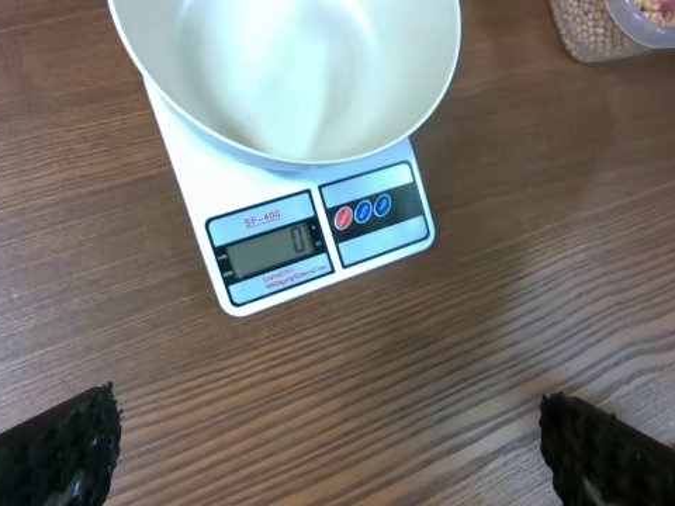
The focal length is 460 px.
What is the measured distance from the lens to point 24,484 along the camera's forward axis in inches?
2.71

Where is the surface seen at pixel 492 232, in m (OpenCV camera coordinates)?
(0.118, -0.015, 0.346)

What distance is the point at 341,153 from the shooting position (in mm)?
260

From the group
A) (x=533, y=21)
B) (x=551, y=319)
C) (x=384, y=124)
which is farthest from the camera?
(x=533, y=21)

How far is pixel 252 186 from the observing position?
27.8 cm

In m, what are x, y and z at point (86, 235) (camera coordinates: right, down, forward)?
(-0.149, -0.010, 0.271)

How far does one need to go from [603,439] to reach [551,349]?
0.30 meters

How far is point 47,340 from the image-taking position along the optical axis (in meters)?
0.26

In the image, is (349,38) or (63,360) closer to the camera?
(63,360)

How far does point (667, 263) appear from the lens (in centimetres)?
39.1

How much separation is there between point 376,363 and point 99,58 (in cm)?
26.4

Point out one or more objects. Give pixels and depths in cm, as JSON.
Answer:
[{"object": "white bowl", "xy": [291, 70], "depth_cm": 27.7}, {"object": "white scale", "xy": [311, 231], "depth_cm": 28.9}]

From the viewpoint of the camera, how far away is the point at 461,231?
0.34m

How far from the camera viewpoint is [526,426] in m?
0.34

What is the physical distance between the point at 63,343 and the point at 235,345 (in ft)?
0.32

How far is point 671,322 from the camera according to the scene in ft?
1.26

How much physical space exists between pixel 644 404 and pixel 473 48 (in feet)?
1.05
